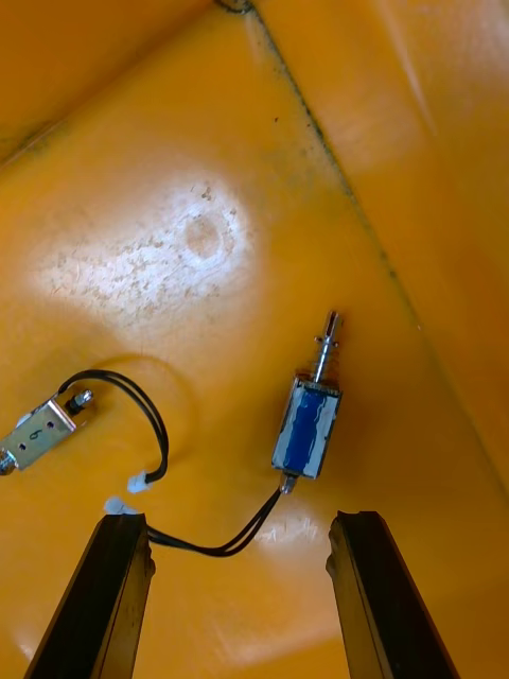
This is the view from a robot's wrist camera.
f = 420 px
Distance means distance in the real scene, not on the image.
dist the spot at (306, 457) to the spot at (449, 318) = 6cm
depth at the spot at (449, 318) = 13cm
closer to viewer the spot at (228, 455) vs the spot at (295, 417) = the spot at (295, 417)
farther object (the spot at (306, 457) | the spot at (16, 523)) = the spot at (16, 523)
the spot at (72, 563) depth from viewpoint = 17cm
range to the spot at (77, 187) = 14cm
